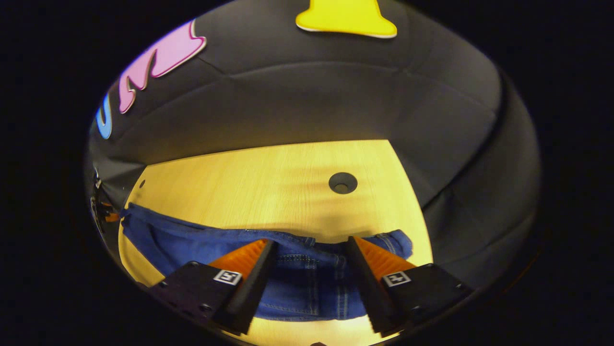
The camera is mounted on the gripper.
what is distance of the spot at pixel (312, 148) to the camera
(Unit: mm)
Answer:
340mm
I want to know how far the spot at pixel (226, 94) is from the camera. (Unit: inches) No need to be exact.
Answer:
8in
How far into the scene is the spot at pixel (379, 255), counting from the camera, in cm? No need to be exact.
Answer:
10cm
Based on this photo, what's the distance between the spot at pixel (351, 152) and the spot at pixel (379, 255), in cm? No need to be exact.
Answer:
26cm
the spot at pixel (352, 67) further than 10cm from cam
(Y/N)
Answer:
Y
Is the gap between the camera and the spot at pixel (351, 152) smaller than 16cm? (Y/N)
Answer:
N
